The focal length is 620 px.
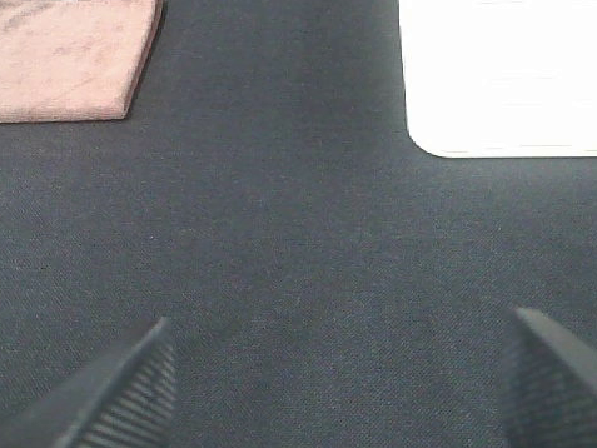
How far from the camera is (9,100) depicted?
1.739 ft

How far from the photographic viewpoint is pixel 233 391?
1.208ft

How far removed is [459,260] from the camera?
1.338 ft

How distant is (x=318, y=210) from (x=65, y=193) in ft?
0.615

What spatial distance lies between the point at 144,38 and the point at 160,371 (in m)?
0.510

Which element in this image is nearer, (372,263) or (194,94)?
(372,263)

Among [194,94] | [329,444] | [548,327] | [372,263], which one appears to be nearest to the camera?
[548,327]

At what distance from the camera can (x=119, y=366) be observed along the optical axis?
98 mm

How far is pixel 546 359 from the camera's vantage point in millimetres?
97

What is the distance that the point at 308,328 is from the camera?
388mm

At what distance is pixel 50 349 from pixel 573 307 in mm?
319

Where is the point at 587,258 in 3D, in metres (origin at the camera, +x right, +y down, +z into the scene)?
(0.187, 0.022, 0.400)

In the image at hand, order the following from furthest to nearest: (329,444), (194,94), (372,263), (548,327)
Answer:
(194,94)
(372,263)
(329,444)
(548,327)

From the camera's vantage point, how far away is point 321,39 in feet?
1.849

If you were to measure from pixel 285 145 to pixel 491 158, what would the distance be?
0.156 m

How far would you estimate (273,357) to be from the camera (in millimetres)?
379

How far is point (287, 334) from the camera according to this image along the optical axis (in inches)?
15.21

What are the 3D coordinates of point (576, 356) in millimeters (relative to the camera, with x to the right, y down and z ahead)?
(43, 20, 95)

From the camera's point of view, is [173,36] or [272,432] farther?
[173,36]

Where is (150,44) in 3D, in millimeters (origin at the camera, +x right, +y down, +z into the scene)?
(-134, -163, 572)

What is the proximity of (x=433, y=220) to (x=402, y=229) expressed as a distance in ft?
0.076

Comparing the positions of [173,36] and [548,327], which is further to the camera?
[173,36]

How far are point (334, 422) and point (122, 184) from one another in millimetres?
239
